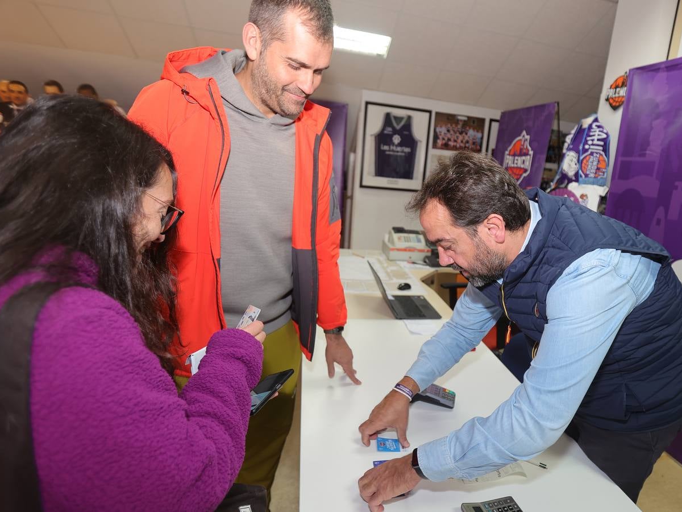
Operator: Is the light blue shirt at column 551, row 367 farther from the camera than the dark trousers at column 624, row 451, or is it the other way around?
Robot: The dark trousers
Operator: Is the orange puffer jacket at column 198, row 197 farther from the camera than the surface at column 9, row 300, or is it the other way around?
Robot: The orange puffer jacket at column 198, row 197
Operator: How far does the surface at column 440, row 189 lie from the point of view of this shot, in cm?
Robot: 114.2 centimeters
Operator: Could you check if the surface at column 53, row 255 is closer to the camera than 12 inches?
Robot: No
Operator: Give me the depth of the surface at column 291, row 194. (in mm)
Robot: 1399 millimeters
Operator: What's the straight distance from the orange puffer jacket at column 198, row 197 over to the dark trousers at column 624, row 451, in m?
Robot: 1.324 meters
